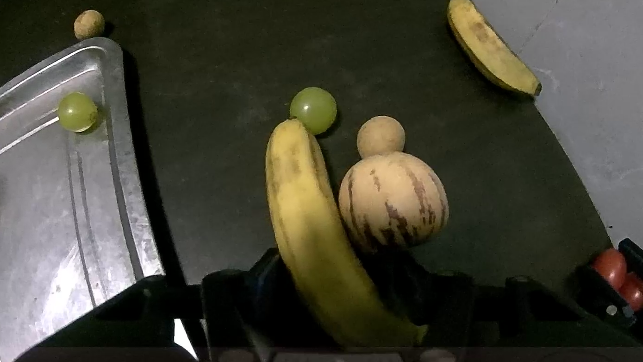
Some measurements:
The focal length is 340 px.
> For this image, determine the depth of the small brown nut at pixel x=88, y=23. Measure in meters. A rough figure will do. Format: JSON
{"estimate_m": 0.19}
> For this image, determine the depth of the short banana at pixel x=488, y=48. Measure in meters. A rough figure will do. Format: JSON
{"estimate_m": 0.23}
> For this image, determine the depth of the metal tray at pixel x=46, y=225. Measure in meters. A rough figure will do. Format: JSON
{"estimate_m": 0.15}
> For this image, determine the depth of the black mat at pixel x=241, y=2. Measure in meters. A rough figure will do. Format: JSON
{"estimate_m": 0.24}
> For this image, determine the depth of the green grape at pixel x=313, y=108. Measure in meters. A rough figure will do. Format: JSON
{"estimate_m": 0.18}
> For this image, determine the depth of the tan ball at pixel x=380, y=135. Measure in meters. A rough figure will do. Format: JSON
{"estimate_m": 0.18}
